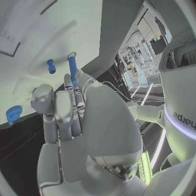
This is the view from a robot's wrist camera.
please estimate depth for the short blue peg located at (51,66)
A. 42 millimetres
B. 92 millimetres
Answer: B
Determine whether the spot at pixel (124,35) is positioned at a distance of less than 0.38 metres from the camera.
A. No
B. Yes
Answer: B
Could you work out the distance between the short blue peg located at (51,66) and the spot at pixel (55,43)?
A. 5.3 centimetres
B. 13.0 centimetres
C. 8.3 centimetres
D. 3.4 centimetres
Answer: D
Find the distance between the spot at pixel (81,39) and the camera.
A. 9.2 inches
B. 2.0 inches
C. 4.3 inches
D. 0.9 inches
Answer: C
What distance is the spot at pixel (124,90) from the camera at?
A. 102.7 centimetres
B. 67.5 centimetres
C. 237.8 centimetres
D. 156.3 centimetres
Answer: B
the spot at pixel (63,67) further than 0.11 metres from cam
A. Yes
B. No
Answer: A
